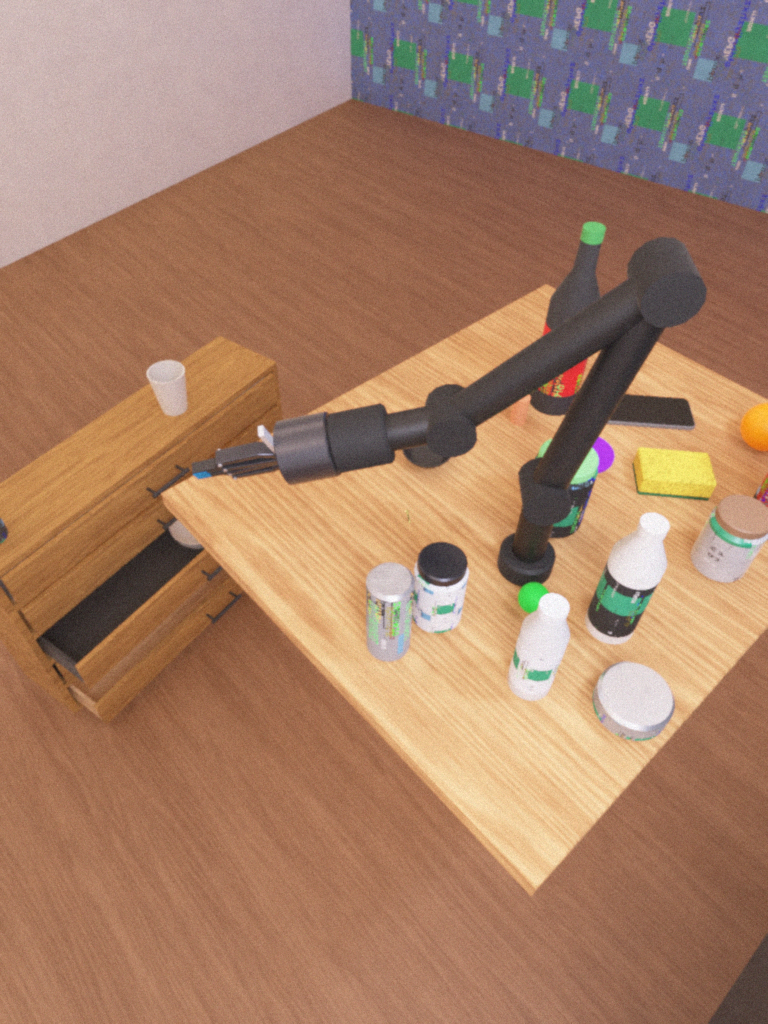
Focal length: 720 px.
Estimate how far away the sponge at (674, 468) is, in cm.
111.1
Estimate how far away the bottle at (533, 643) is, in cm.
73.6
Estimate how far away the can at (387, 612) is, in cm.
80.0
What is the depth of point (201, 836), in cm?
160.4
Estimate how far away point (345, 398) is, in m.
1.192
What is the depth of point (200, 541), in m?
1.010
